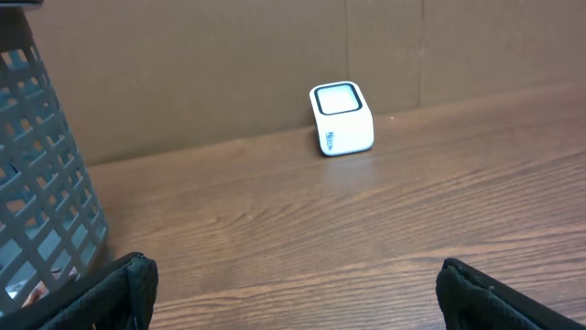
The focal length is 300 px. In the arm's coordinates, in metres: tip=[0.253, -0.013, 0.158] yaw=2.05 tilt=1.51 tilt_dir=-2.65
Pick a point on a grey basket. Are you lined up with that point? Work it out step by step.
Grey basket: pixel (53, 227)
Where the gripper would land, going straight down: below the image
Offset right in the image ~ -0.220 m
Offset up in the image ~ 0.129 m
Image right, in the arm's axes = (cos(yaw), sin(yaw)) = (cos(2.05), sin(2.05)) = (-0.461, 0.887)
Image up, in the arm's axes = (-sin(yaw), cos(yaw)) = (-0.887, -0.461)
Move = offset right * image right + offset up * image up = -0.220 * (-0.461, 0.887) + 0.129 * (-0.887, -0.461) = (-0.013, -0.255) m
Goal = tip + move = (0.253, -0.013) + (-0.013, -0.255) = (0.240, -0.268) m
Length of the move = sqrt((-0.013)**2 + (-0.255)**2) = 0.255 m
Lined up (within 0.02 m)? 0.255 >= 0.02, so no
